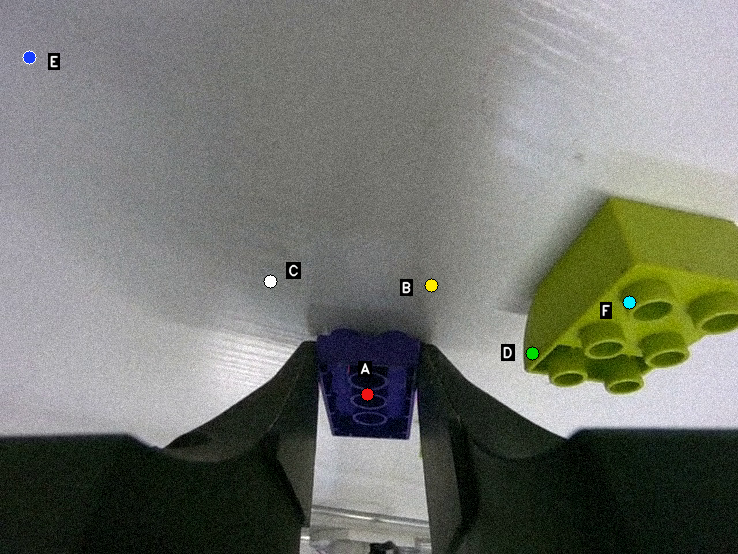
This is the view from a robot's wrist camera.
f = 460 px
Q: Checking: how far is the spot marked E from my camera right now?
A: 0.077 meters
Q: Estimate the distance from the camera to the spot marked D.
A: 0.118 meters
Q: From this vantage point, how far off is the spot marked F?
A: 0.090 meters
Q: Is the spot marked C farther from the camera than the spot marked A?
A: nope
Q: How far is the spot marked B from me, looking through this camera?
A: 0.123 meters
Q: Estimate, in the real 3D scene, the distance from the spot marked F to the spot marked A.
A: 0.088 meters
